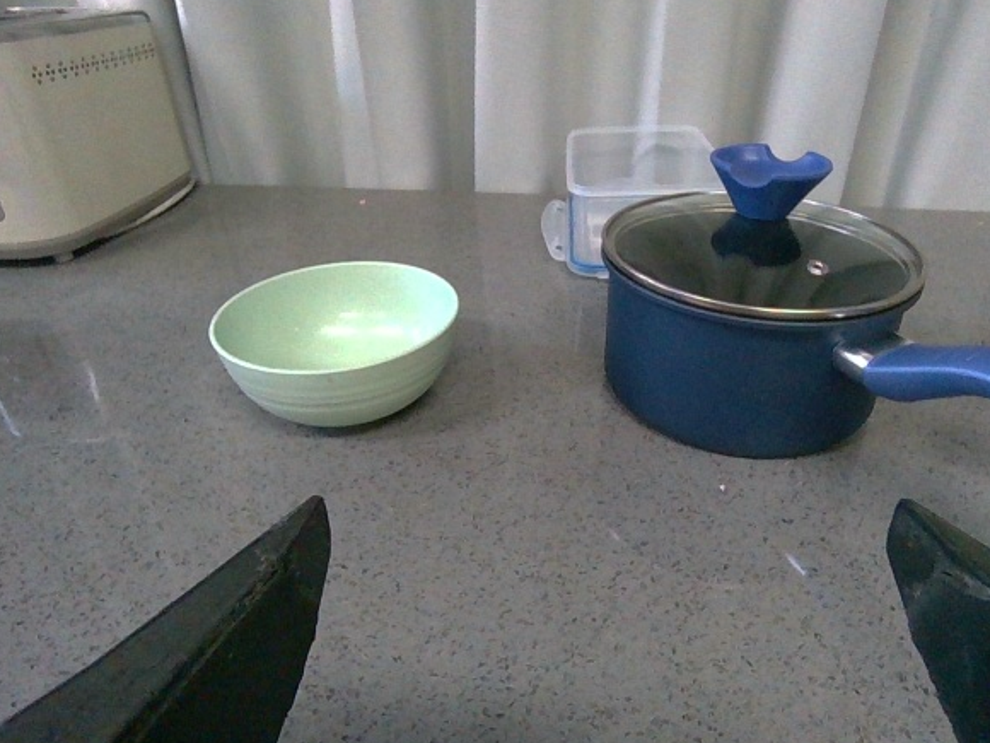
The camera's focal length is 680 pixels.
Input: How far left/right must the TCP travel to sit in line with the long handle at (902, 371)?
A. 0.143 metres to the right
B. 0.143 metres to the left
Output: A.
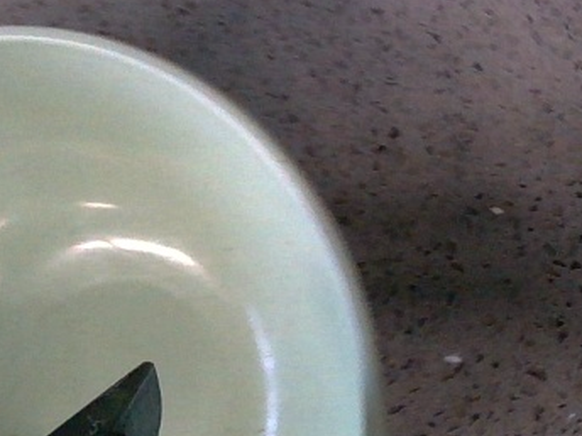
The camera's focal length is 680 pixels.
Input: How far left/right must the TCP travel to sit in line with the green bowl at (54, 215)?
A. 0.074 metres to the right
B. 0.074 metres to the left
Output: B.
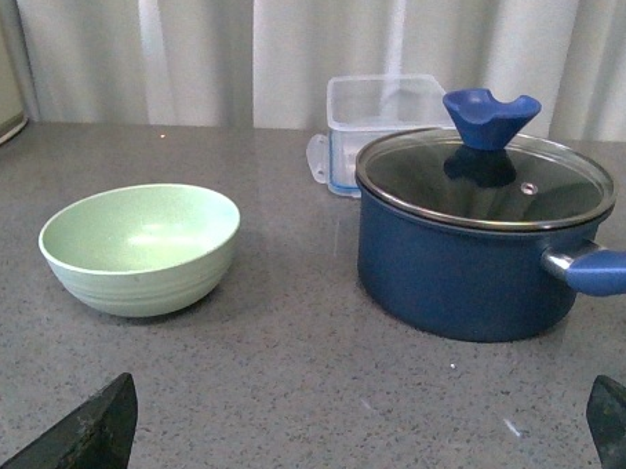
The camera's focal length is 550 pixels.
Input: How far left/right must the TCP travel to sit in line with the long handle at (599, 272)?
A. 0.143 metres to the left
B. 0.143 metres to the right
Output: B.
